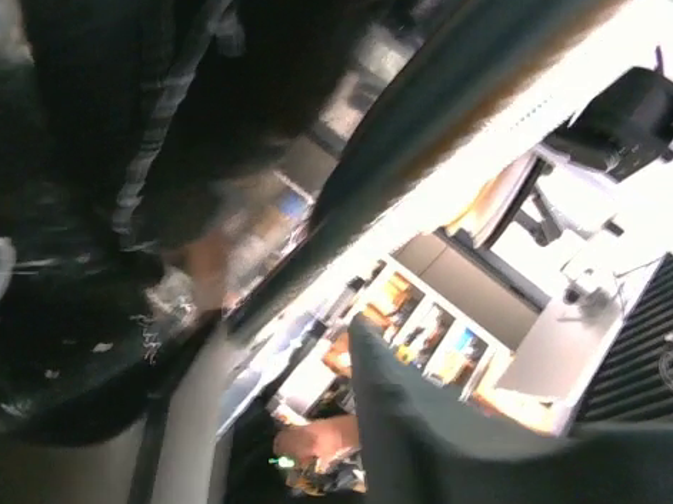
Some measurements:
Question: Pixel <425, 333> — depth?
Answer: Somewhere near 441.7 centimeters.

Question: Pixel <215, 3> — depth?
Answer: Somewhere near 6.7 centimeters.

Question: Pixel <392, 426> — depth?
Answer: Somewhere near 8.8 centimeters.

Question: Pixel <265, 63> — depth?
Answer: Somewhere near 9.0 centimeters.

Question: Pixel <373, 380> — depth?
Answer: Somewhere near 10.4 centimeters.

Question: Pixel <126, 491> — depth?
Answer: Somewhere near 6.0 centimeters.

